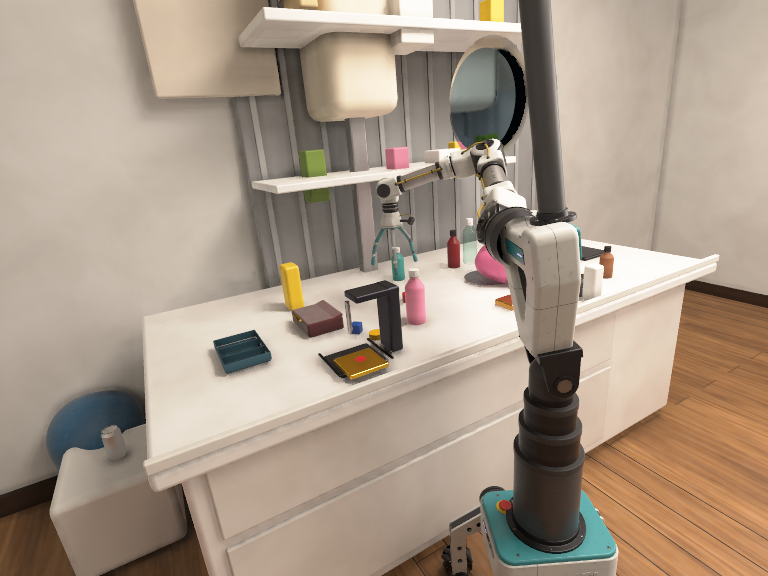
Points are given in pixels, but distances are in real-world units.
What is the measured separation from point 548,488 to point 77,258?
1.884m

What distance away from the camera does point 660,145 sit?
11.343ft

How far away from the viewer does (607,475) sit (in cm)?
175.5

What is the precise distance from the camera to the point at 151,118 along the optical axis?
1.739 m

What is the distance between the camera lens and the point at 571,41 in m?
2.727

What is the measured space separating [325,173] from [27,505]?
1928mm

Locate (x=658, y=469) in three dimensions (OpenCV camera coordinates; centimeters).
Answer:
(113.5, 75.1, 176.3)

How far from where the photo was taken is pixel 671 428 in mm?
1989

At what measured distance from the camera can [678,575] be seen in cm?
135.0

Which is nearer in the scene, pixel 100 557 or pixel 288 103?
pixel 100 557

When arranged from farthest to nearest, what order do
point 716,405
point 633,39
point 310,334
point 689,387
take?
point 633,39 > point 689,387 > point 716,405 > point 310,334

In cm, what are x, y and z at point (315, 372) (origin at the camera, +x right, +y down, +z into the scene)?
(-19.4, 23.9, 120.7)

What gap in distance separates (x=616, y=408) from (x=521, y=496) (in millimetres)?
1016

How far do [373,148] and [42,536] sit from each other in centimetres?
219.3

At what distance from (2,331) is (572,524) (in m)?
2.096

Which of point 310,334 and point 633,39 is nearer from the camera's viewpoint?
point 310,334

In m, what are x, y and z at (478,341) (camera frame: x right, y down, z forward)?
(0.275, 0.156, 1.241)

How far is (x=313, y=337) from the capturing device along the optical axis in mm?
1431

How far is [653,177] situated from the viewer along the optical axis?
3.519m

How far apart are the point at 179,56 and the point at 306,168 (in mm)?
626

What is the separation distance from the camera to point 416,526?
1.372m

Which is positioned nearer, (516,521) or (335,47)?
(516,521)

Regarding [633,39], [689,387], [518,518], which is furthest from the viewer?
[633,39]
